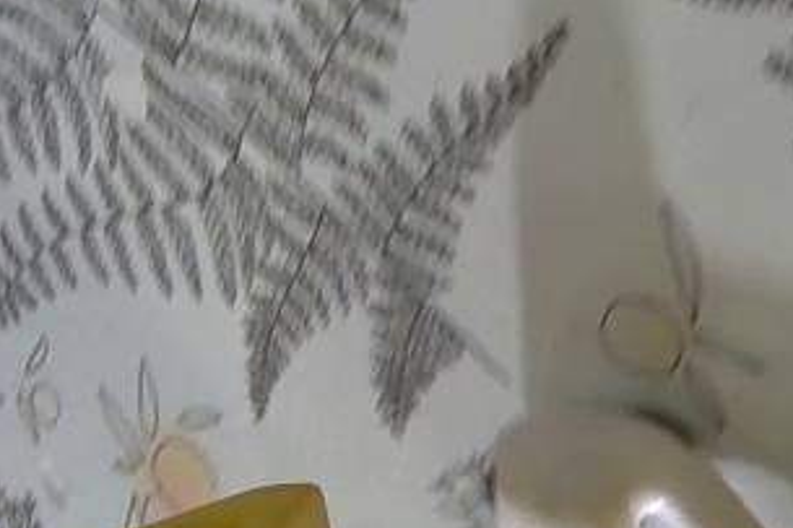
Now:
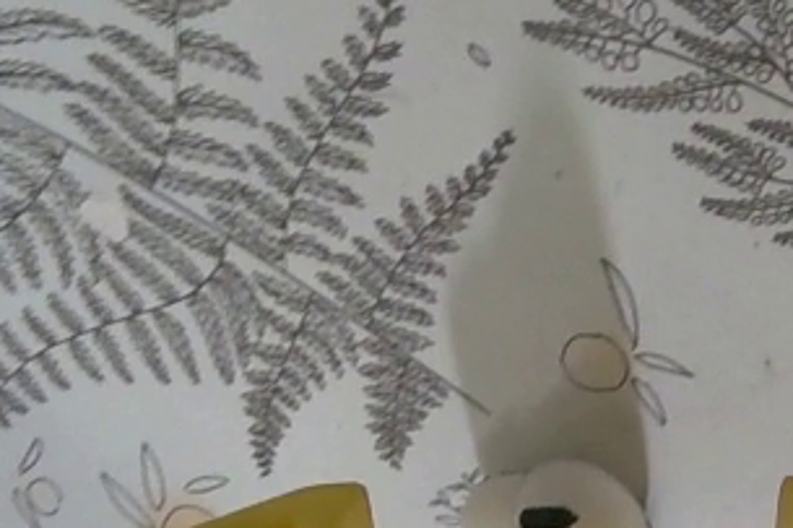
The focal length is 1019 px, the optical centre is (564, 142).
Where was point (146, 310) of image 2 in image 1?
[157, 207]
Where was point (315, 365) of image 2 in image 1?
[321, 295]
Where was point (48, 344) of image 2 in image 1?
[61, 234]
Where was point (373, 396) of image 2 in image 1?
[379, 343]
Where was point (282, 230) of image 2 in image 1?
[299, 127]
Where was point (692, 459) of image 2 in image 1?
[753, 484]
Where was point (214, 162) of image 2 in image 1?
[237, 40]
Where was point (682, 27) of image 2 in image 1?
out of view
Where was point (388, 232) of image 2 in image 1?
[414, 141]
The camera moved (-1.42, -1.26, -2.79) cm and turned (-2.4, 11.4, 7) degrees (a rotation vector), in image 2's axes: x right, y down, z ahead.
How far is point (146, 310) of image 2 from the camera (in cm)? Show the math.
In image 1: (157, 207)
Lens distortion: small
With the camera's turn undone = (157, 207) rotated by (2.4, -11.4, -7) degrees = (-90, 236)
Shift in x = -90 - 146 = -236 px
Pixels from centre = -90 - 564 = -654 px
Depth = (focal length * move right - pixels from centre * move ahead) / shift = (1019 * (-1.42) - (-654) * (-2.79)) / (-236) = (-1446.98 - 1824.66) / (-236) = -3271.64 / (-236) = 13.9 cm
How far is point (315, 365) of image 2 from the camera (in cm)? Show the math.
In image 1: (321, 295)
Lens distortion: small
With the camera's turn undone = (321, 295) rotated by (2.4, -11.4, -7) degrees = (116, 304)
Shift in x = 116 - 315 = -199 px
Pixels from centre = 116 - 564 = -448 px
Depth = (focal length * move right - pixels from centre * move ahead) / shift = (1019 * (-1.42) - (-448) * (-2.79)) / (-199) = (-1446.98 - 1249.92) / (-199) = -2696.9 / (-199) = 13.6 cm
